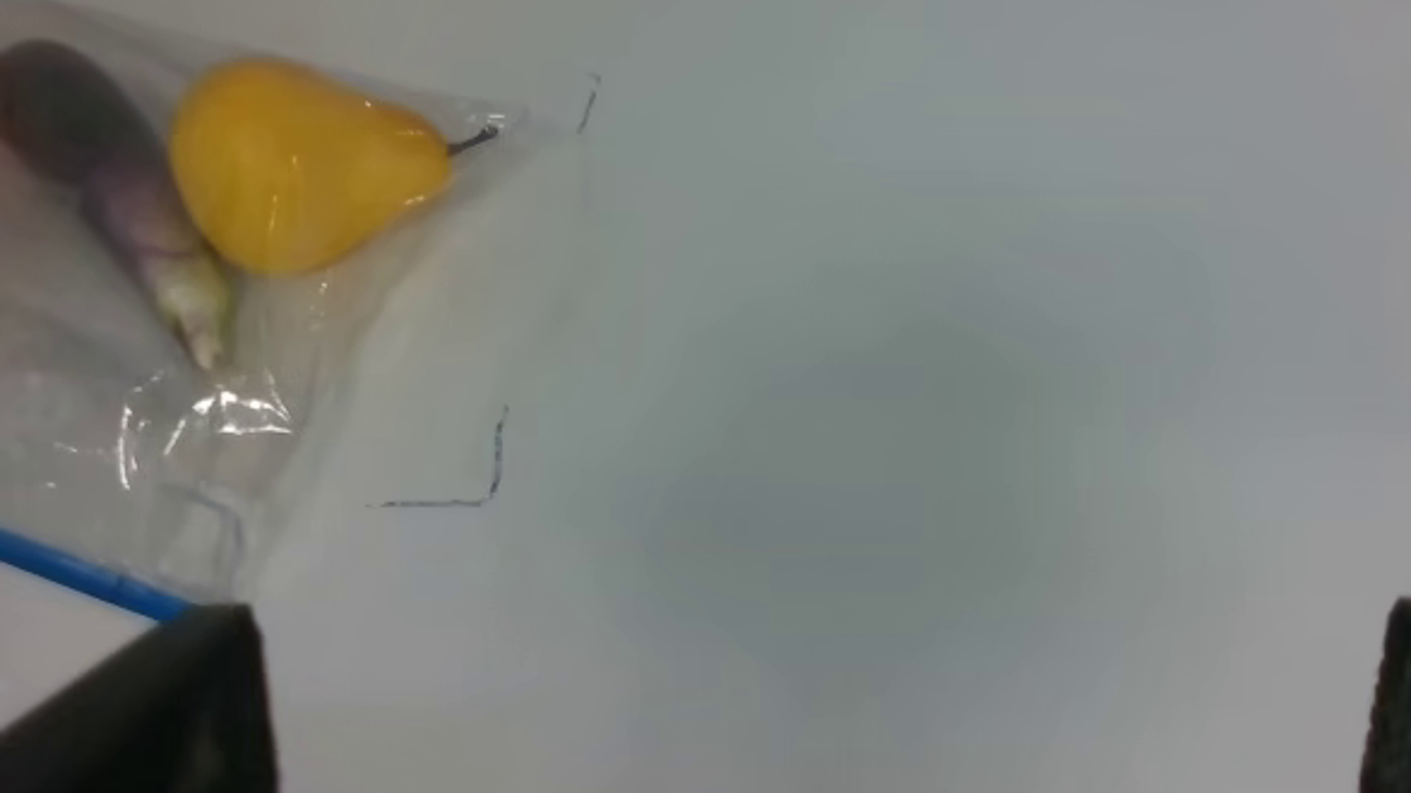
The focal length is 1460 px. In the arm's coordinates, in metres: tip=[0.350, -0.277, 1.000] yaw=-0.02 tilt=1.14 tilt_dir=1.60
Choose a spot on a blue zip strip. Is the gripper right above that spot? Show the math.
Blue zip strip: pixel (25, 553)
Going straight down, the gripper lands: below the image
Gap right in the image ≈ -0.248 m
Gap up in the image ≈ 0.201 m
Image right, in the arm's axes = (cos(yaw), sin(yaw)) = (cos(-0.02), sin(-0.02)) = (1.000, -0.020)
Image up, in the arm's axes = (-sin(yaw), cos(yaw)) = (0.020, 1.000)
Move = gap right × image right + gap up × image up = -0.248 × (1.000, -0.020) + 0.201 × (0.020, 1.000) = (-0.244, 0.206) m
New position = tip + move = (0.350, -0.277) + (-0.244, 0.206) = (0.106, -0.071) m
Length of the move = √((-0.244)² + 0.206²) = 0.319 m
Lined up (within 0.02 m)? 0.319 ≥ 0.02, so no
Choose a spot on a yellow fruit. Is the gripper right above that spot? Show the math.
Yellow fruit: pixel (292, 164)
Going straight down, the gripper lands: below the image
Gap right in the image ≈ -0.180 m
Gap up in the image ≈ 0.330 m
Image right, in the arm's axes = (cos(yaw), sin(yaw)) = (cos(-0.02), sin(-0.02)) = (1.000, -0.020)
Image up, in the arm's axes = (-sin(yaw), cos(yaw)) = (0.020, 1.000)
Move = gap right × image right + gap up × image up = -0.180 × (1.000, -0.020) + 0.330 × (0.020, 1.000) = (-0.173, 0.334) m
New position = tip + move = (0.350, -0.277) + (-0.173, 0.334) = (0.177, 0.057) m
Length of the move = √((-0.173)² + 0.334²) = 0.376 m
Lined up (within 0.02 m)? 0.376 ≥ 0.02, so no
